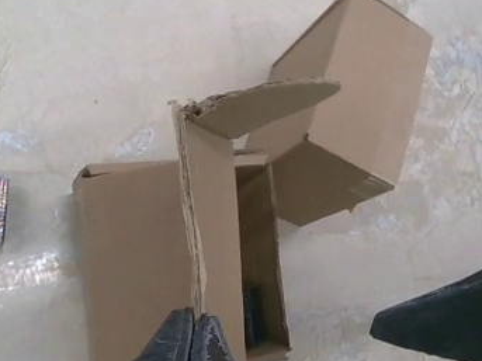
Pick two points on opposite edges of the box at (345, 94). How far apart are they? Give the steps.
True span ≈ 14.7 cm
Endpoints: (300, 224), (378, 0)
Span in pixels = √((378 − 300)² + (224 − 0)²) = 237 px
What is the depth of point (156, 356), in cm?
10.7
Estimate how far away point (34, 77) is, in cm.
34.4
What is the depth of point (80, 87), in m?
0.35
